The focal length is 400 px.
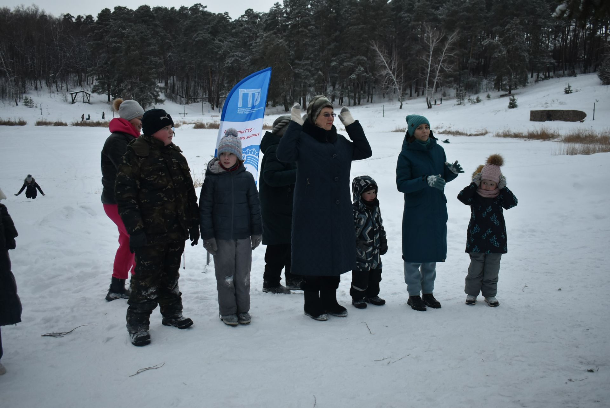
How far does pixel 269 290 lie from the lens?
4.65 metres

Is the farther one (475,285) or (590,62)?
(590,62)

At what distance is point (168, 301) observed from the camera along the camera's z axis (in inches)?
141

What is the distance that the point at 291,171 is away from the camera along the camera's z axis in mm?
4270

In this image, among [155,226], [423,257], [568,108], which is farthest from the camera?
[568,108]

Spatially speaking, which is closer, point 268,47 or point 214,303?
point 214,303

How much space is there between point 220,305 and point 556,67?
57394 mm

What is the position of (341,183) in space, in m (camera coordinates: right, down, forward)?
(0.32, -0.18, 3.60)

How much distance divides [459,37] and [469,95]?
6953mm

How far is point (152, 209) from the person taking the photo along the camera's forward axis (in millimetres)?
3287

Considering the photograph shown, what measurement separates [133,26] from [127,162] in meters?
54.5

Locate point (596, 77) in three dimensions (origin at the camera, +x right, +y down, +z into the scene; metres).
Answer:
(27.19, -11.81, 37.50)

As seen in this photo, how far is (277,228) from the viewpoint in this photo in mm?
4520

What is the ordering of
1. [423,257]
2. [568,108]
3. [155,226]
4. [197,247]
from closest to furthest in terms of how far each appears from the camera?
[155,226] < [423,257] < [197,247] < [568,108]

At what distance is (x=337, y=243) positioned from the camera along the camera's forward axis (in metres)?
3.58

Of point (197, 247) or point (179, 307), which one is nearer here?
point (179, 307)

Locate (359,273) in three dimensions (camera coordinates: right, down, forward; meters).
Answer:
(0.54, 0.69, 3.99)

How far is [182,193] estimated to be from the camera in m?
3.49

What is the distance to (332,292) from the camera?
3.81 meters

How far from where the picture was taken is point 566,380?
264 cm

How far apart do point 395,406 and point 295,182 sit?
205 centimetres

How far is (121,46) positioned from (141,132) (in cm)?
5170

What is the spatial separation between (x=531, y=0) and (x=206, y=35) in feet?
126
